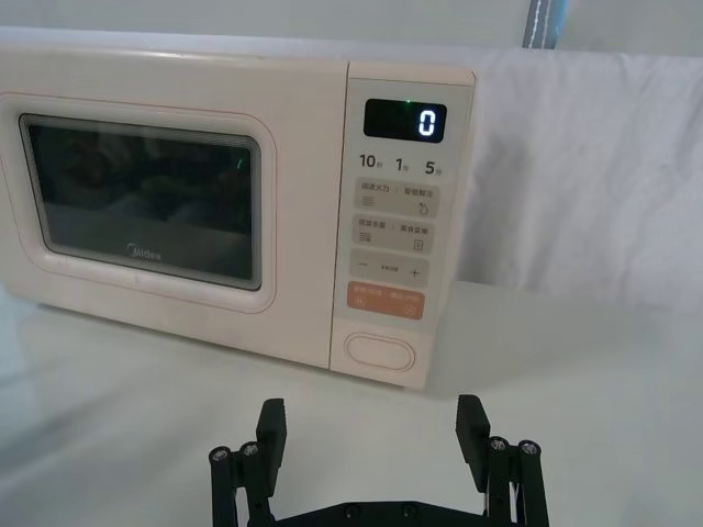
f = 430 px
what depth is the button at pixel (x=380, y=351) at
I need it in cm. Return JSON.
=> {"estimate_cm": 34.3}
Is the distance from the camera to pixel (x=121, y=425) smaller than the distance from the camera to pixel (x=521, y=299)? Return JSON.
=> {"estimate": true}
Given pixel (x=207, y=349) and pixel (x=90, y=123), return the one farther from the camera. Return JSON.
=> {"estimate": "pixel (x=207, y=349)"}
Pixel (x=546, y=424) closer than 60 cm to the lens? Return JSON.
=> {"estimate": true}
